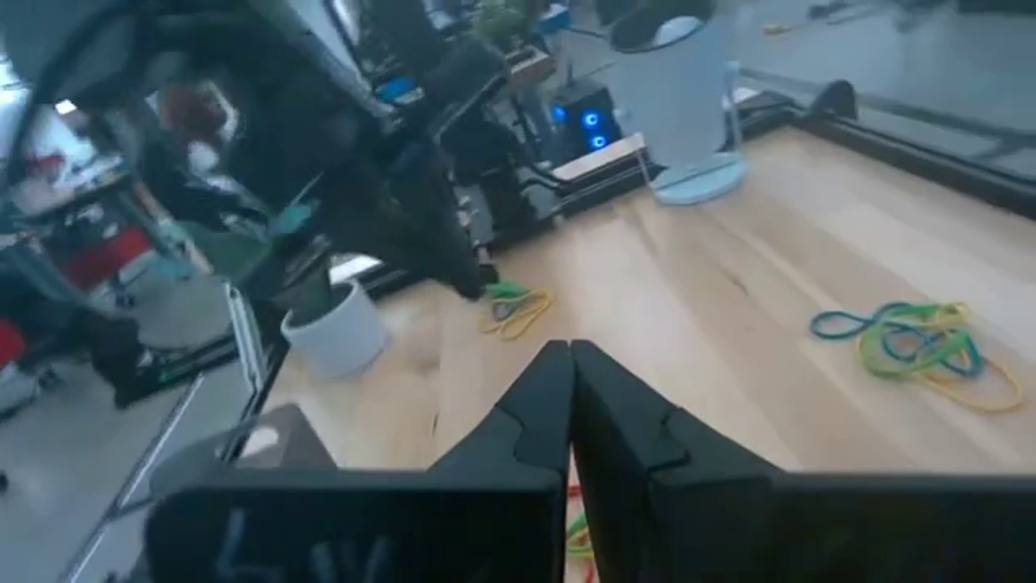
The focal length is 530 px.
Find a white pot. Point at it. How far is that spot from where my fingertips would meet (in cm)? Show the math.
Where the fingertips would meet: pixel (566, 378), depth ≈ 10.9 cm
White pot: pixel (340, 340), depth ≈ 56.3 cm
Ahead = object depth - fingertip depth = 56.3 - 10.9 = 45.4 cm
Right of the fingertips ≈ -19.7 cm
Down from the fingertips ≈ 3.7 cm
Total distance = sqrt(ahead^2 + right^2 + down^2) = sqrt(45.4^2 + (-19.7)^2 + 3.7^2) = 49.6 cm
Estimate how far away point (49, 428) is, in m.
3.47
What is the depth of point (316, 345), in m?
0.56
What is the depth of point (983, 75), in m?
2.25
